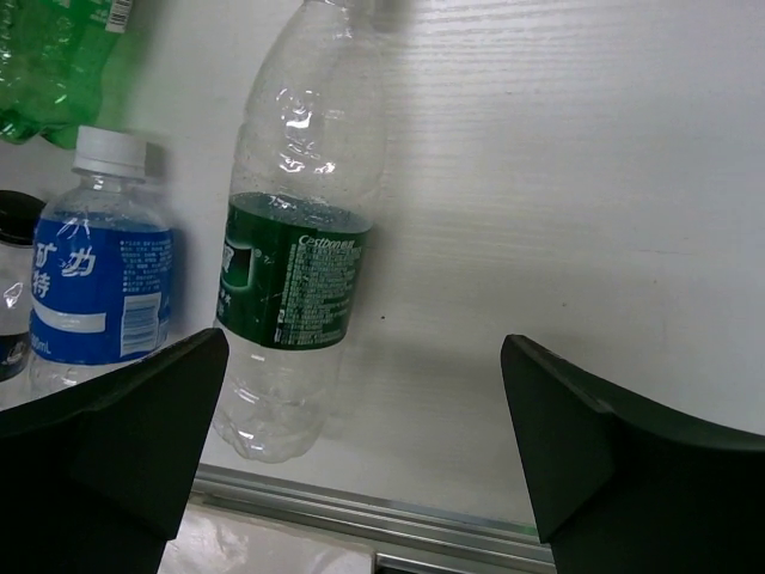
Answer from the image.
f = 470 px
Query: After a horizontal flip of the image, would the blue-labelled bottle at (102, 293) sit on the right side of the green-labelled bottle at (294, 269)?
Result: yes
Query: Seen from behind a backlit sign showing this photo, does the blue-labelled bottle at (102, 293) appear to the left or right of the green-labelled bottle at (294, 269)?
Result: right
